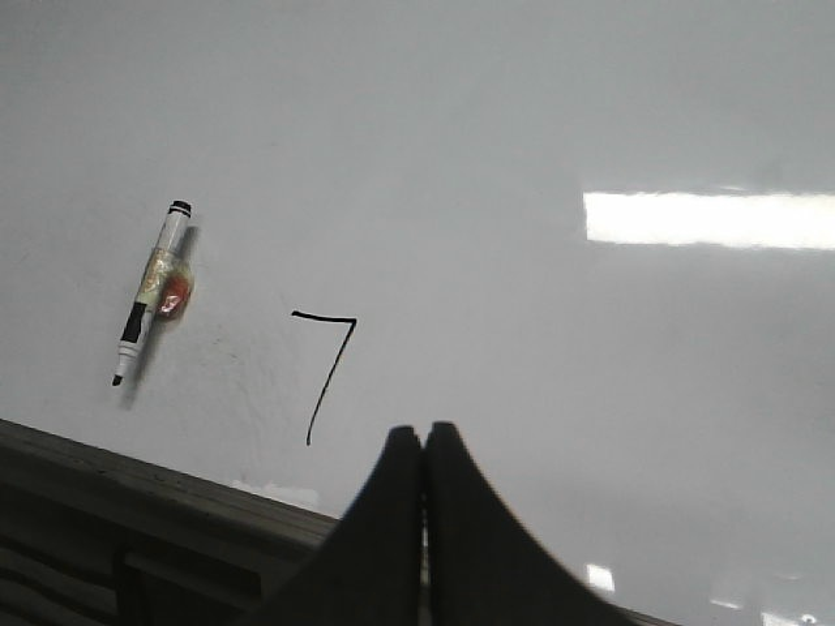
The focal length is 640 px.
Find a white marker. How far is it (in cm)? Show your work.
Location: (163, 260)
Edges: (114, 385), (186, 203)
Size in the image = sqrt((186 - 114)^2 + (385 - 203)^2) = 196 px
True size ≈ 13.8 cm
Depth = focal length * true size / size in the image = 640 * 13.8 / 196 = 45.1 cm
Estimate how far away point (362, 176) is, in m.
0.45
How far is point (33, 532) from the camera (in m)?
0.57
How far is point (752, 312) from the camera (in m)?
0.33
